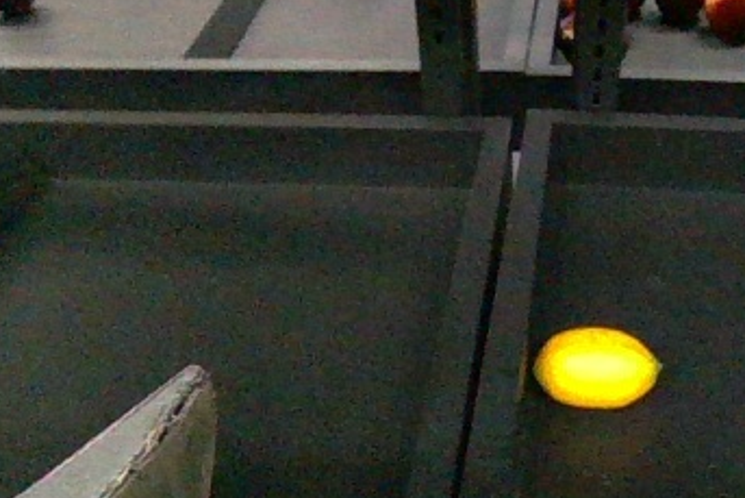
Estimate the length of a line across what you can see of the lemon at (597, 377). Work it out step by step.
Real size ≈ 5.7 cm
Edges: (597, 327), (597, 407)
Apparent size = 407 - 327 = 80 px
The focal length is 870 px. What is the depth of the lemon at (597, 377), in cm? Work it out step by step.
Distance = focal length * real size / apparent size = 870 * 5.7 / 80 = 62.0 cm
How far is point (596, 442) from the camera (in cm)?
60.5
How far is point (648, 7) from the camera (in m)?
1.310
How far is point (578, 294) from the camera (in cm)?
73.7
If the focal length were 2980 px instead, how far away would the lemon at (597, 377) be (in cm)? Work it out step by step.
Distance = focal length * real size / apparent size = 2980 * 5.7 / 80 = 212.3 cm
